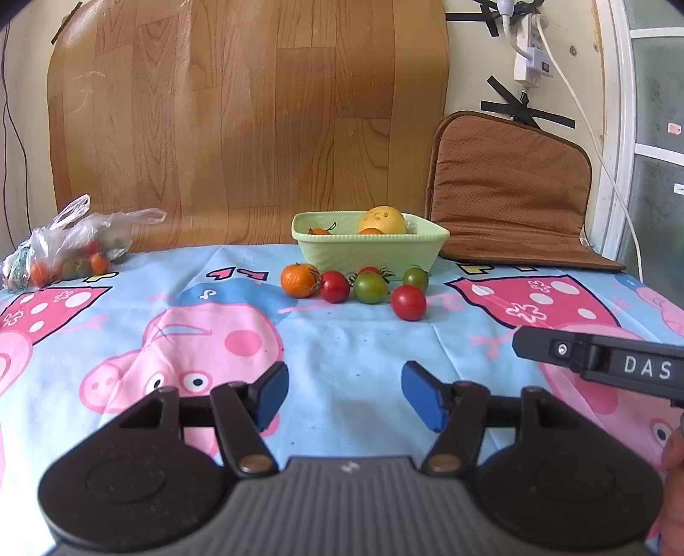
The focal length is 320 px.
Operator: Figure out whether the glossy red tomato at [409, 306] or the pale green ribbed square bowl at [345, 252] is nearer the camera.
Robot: The nearer one is the glossy red tomato.
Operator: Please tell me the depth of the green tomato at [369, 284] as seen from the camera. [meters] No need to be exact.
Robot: 0.28 meters.
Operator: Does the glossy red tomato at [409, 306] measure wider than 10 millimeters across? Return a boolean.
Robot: true
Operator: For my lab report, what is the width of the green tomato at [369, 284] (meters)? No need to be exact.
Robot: The green tomato at [369, 284]: about 0.03 meters.
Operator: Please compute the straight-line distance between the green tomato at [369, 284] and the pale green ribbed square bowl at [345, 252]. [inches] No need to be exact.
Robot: Looks like 2 inches.
